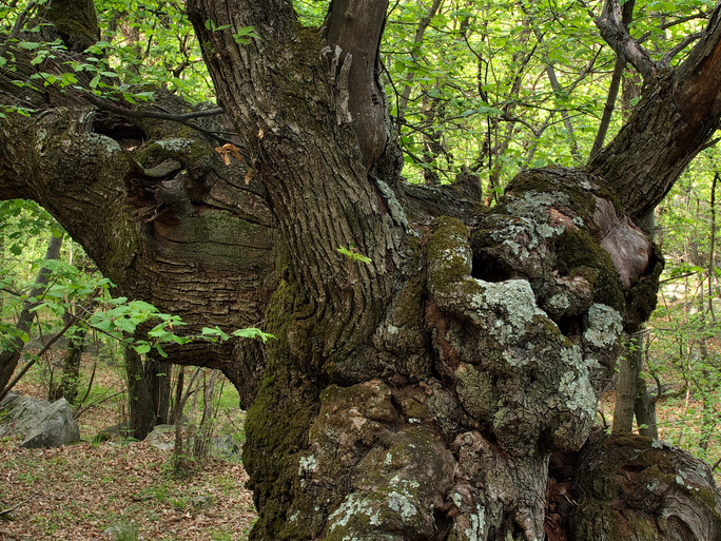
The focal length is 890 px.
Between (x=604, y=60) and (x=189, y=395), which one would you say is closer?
(x=604, y=60)

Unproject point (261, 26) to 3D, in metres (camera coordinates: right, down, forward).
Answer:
(-0.45, -1.10, 4.06)

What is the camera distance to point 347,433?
4.01m

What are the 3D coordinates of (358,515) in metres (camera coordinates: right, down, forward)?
(-0.01, 1.03, 3.74)

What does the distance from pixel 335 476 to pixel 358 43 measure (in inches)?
77.1

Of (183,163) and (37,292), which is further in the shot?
(183,163)

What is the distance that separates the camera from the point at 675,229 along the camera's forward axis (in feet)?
37.2

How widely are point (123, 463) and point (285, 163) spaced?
963 cm

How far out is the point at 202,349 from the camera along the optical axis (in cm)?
512

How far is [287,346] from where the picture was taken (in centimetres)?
430

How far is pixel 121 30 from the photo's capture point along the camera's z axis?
11713 mm

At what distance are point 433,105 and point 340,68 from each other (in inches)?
155

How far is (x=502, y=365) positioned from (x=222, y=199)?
1888 millimetres

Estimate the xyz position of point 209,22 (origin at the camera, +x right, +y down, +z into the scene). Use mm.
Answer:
(-680, -1109, 4011)

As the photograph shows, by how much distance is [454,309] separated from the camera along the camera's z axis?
13.4 feet

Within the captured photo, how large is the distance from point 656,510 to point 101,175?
346cm

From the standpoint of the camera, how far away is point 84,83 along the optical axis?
533 cm

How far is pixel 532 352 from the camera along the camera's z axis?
13.2 ft

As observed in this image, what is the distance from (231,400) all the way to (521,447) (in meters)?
10.3

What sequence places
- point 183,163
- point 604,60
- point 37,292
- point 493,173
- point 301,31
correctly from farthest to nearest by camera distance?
1. point 604,60
2. point 493,173
3. point 183,163
4. point 301,31
5. point 37,292

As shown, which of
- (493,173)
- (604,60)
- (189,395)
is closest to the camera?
(493,173)

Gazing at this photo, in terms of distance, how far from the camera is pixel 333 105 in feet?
13.5
